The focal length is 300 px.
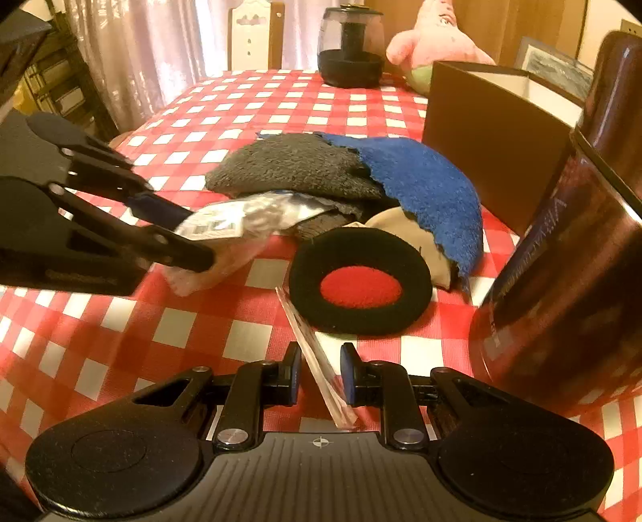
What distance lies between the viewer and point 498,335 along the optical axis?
0.445 ft

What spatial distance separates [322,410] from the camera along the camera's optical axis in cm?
14.9

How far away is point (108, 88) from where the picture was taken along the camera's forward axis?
1.341 meters

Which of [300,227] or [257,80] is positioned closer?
[300,227]

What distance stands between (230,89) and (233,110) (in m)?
0.130

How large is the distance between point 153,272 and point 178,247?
0.086 meters

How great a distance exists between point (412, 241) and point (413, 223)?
0.012 meters

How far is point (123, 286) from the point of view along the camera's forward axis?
0.357 ft

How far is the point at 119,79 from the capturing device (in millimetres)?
1297

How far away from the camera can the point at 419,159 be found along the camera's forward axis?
0.194 metres

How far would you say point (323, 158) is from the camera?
0.642ft

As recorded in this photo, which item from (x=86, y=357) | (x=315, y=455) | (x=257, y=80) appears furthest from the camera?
(x=257, y=80)

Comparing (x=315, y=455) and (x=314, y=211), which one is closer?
(x=315, y=455)

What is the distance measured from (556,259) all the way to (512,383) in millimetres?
68

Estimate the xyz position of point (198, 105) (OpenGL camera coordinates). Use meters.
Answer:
(-0.215, 0.301, -0.436)

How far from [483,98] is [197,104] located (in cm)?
46.0

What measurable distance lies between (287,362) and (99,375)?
0.148m

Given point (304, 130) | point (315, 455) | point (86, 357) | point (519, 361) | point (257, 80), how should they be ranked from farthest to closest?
point (257, 80) > point (304, 130) > point (86, 357) > point (519, 361) > point (315, 455)

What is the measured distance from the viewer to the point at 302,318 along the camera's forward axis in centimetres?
17.7

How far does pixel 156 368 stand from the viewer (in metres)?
0.162

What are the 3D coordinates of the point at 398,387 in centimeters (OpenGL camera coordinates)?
(2.3, -3.3, -8.4)

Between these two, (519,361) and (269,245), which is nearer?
(519,361)

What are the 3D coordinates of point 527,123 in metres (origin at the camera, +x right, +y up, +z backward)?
(0.159, 0.118, -0.169)
